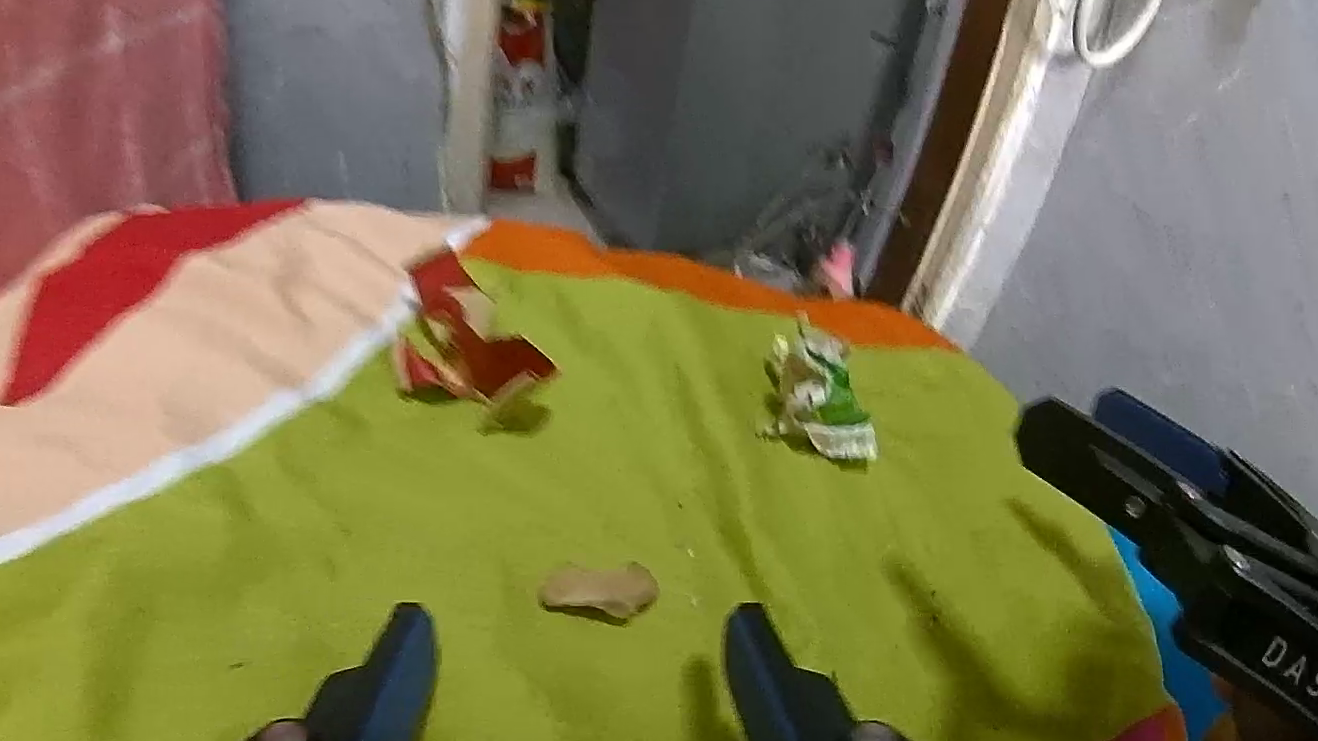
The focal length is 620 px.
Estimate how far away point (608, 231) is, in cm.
127.2
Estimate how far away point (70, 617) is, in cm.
9.3
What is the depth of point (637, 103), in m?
1.017
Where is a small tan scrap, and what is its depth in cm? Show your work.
Pixel: (628, 590)
Edges: (539, 597), (658, 591)
Span in the image = sqrt((658 - 539)**2 + (597 - 591)**2) = 119 px
Actual span ~ 3.0 cm
Distance = focal length * actual span / span in the image = 620 * 3.0 / 119 = 15.6 cm
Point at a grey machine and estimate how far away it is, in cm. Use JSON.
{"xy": [761, 8], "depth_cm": 77.0}
